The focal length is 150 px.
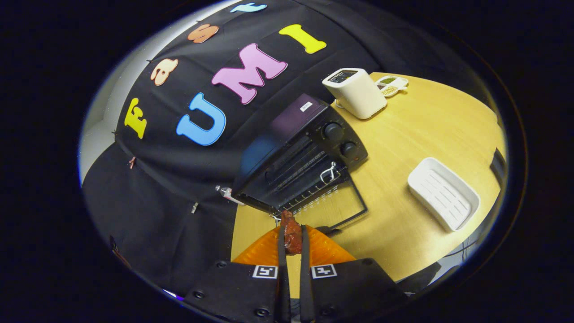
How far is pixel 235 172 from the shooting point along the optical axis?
92.1cm

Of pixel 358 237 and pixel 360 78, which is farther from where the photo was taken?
pixel 360 78

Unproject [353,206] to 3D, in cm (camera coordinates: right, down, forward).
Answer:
(14.1, 10.1, 30.0)

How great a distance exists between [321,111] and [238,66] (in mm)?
707

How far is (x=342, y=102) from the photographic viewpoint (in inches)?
18.05

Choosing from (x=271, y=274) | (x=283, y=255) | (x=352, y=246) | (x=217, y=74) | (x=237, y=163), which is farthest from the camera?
(x=237, y=163)

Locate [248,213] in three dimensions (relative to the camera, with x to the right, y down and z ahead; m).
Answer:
(-0.200, 0.247, 0.633)

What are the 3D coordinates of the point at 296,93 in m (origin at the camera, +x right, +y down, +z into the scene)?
(0.028, -0.469, 0.718)

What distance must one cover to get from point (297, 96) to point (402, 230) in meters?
0.818

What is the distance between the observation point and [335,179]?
0.331 meters

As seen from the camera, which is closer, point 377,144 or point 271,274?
point 271,274

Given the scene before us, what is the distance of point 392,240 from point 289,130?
328 millimetres

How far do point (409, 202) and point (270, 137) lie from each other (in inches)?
14.39

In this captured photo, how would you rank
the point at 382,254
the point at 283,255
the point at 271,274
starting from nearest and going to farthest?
the point at 271,274 < the point at 283,255 < the point at 382,254

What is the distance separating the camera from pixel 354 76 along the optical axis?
30.4 centimetres

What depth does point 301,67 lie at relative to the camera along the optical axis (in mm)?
625

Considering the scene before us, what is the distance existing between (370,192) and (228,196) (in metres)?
0.622

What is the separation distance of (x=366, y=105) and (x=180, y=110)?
3.196 ft

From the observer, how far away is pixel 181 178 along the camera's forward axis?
33.79 inches

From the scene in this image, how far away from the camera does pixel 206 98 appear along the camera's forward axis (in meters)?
0.655

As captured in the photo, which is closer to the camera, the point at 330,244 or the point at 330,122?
the point at 330,244

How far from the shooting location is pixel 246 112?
0.754 meters

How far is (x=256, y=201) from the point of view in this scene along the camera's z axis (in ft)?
1.315
